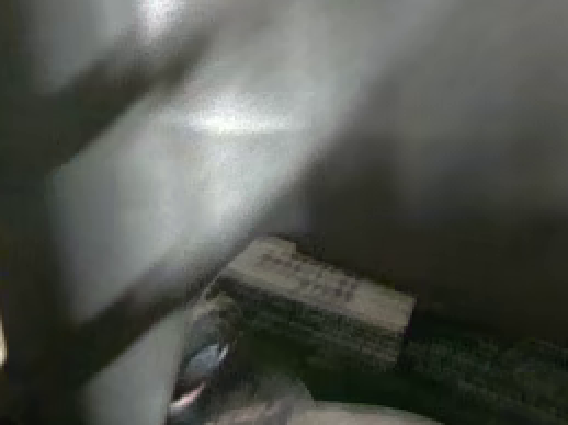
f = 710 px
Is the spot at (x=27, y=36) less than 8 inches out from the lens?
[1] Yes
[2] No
1
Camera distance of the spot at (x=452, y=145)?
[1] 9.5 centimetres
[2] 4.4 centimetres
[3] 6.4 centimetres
1
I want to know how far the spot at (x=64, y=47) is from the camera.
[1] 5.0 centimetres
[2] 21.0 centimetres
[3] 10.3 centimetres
3
